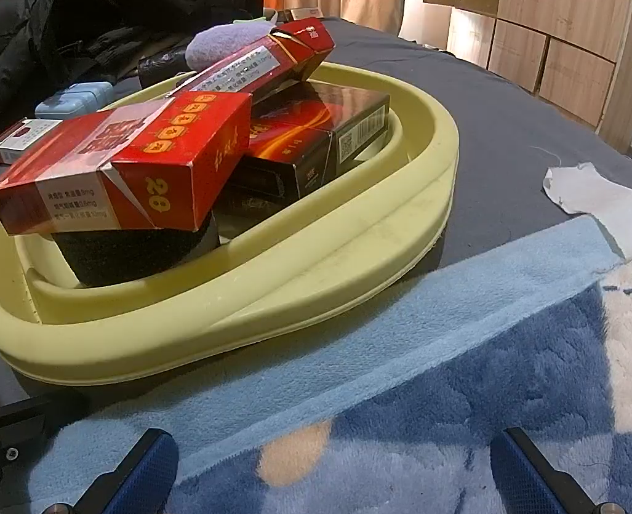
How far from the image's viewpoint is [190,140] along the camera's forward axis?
10.3 cm

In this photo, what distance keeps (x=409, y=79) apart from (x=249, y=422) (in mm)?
324

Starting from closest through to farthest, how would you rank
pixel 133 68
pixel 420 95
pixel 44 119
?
pixel 420 95 < pixel 44 119 < pixel 133 68

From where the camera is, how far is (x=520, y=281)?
5.44 inches

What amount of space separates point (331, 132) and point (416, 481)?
0.139 meters

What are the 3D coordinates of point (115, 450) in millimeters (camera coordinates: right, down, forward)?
(-68, 60, 101)

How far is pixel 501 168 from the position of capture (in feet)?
0.680

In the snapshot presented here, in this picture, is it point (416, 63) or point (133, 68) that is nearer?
point (416, 63)

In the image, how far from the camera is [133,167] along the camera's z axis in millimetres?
95

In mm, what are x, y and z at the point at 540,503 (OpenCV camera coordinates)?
(54, 57, 65)

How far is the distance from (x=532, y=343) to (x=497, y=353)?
16mm

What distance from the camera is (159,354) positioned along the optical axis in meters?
0.098

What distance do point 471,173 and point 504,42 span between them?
1900 millimetres

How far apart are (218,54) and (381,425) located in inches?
8.82

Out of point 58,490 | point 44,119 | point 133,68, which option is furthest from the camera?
point 133,68

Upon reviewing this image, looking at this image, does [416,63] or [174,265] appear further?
[416,63]

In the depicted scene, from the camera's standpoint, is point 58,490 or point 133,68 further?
point 133,68

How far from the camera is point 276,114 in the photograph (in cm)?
17.5

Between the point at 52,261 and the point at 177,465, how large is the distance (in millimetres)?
123

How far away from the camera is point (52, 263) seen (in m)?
0.156

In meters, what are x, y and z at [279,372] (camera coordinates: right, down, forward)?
(-0.012, 0.037, 0.119)

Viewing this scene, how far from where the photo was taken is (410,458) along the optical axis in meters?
0.097

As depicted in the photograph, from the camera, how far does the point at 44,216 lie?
0.352 feet
